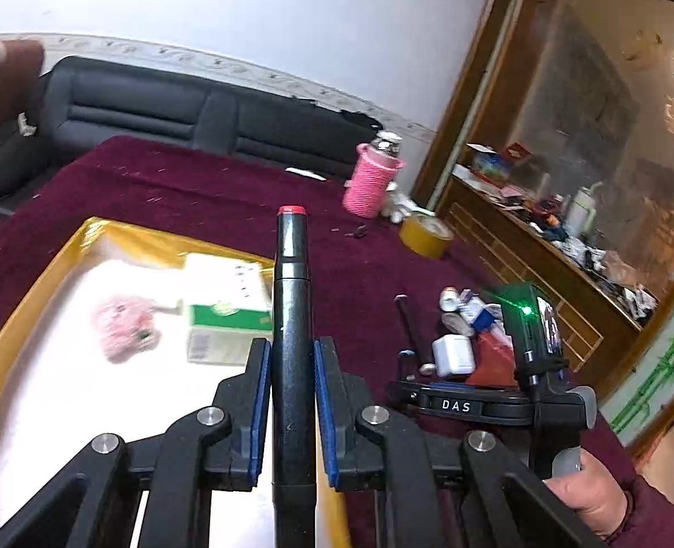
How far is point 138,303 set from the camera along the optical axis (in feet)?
0.804

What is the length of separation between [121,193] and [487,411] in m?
0.508

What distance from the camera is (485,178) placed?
4.679 feet

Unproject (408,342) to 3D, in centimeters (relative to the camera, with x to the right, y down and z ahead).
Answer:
(8.8, 8.3, 41.3)

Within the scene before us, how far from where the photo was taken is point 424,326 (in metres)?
0.455

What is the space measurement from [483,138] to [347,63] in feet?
2.660

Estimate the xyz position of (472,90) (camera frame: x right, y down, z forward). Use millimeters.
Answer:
(773, -974, 1599)

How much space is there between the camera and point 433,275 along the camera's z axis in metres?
0.617

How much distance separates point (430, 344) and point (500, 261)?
101.2 cm

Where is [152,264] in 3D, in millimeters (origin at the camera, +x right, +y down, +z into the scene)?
(-182, -8, 309)

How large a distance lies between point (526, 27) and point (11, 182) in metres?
2.369

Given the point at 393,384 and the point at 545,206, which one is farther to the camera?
the point at 545,206

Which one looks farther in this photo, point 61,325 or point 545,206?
point 545,206

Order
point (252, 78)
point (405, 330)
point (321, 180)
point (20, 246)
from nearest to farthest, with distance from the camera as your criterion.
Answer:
point (20, 246) → point (405, 330) → point (321, 180) → point (252, 78)

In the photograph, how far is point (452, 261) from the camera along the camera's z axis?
2.352ft

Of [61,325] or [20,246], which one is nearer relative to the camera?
[61,325]

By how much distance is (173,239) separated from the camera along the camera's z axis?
0.310m

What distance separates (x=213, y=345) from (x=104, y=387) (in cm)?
9.1

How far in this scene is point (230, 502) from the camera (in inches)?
6.86

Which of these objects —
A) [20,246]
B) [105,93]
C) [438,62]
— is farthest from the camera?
[438,62]

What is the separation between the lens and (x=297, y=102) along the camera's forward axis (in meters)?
1.559

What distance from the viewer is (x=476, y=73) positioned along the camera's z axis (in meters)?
1.551

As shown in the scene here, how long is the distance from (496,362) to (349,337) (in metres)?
0.206
